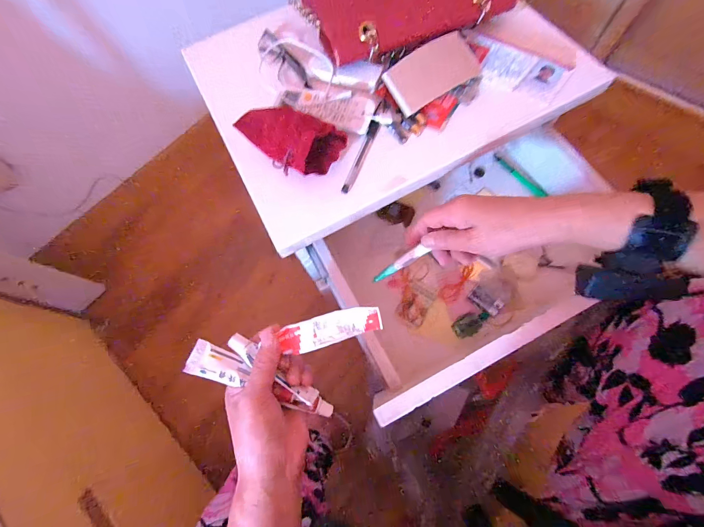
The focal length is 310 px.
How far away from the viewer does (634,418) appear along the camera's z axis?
13.90 inches

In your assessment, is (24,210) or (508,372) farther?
(24,210)

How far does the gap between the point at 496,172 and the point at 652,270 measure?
327mm

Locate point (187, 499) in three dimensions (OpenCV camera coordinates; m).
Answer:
(-0.314, 0.450, 0.593)

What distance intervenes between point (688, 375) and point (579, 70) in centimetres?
37.4

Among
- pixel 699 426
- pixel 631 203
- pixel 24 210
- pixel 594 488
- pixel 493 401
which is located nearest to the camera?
pixel 631 203

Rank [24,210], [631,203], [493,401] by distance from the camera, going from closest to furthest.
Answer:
[631,203] → [493,401] → [24,210]

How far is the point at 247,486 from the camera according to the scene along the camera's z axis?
0.243 metres

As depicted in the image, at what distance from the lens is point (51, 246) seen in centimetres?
78.4

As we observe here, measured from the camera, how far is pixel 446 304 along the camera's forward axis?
470 millimetres

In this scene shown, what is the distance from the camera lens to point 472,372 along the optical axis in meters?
0.323

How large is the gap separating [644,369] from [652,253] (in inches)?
6.90

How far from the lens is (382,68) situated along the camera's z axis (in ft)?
1.388

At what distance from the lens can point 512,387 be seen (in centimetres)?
57.0

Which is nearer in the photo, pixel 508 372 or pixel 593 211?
pixel 593 211

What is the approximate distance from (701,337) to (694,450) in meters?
0.115

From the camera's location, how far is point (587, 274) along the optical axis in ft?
0.962

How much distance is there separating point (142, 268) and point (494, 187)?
946 mm

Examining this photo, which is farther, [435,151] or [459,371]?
[435,151]

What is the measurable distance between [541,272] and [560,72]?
270 millimetres

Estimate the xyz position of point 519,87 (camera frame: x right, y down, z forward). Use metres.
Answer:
(0.215, -0.226, 0.399)

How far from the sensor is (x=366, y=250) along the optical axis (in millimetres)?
506

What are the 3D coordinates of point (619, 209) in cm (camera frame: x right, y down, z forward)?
(20.9, -4.2, 24.4)
